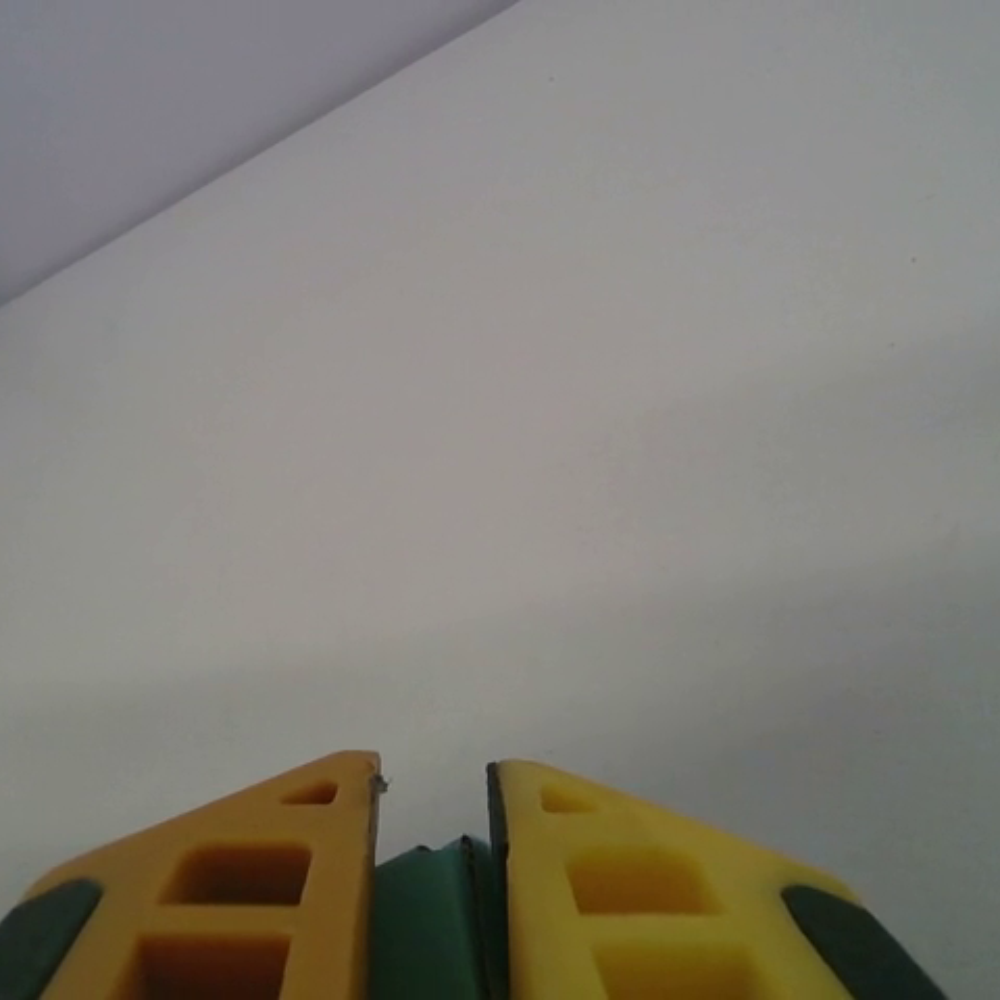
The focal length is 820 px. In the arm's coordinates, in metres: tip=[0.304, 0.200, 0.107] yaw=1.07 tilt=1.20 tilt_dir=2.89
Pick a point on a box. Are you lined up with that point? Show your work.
Box: at (432, 917)
Going straight down, the gripper lands at: (730, 940)
Offset right in the image ~ 0.005 m (as if seen from straight overhead; perspective puts the point's pixel left of the landing spot)
Offset up in the image ~ -0.014 m (as if seen from straight overhead; perspective puts the point's pixel above the landing spot)
Image right, in the arm's axes = (cos(yaw), sin(yaw)) = (cos(1.07), sin(1.07)) = (0.480, 0.877)
Image up, in the arm's axes = (-sin(yaw), cos(yaw)) = (-0.877, 0.480)
Move = offset right * image right + offset up * image up = 0.005 * (0.480, 0.877) + (-0.014) * (-0.877, 0.480) = (0.015, -0.002) m
Target = tip + move = (0.304, 0.200) + (0.015, -0.002) = (0.319, 0.198) m
Distance to move = sqrt(0.015**2 + (-0.002)**2) = 0.015 m
Lined up (within 0.02 m)? 0.015 < 0.02, so yes
